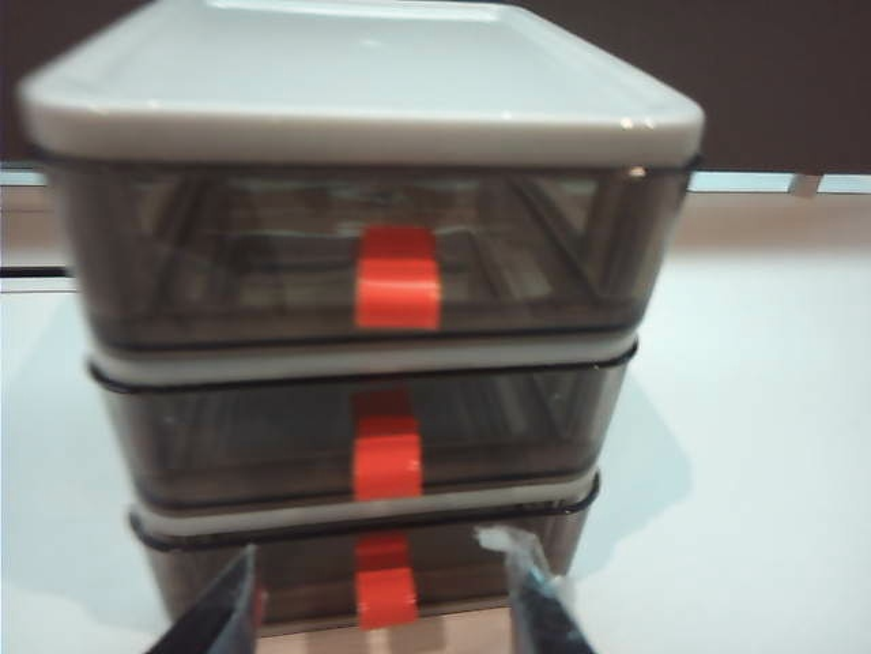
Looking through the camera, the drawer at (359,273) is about 121 mm away.
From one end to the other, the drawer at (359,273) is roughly 124 mm.
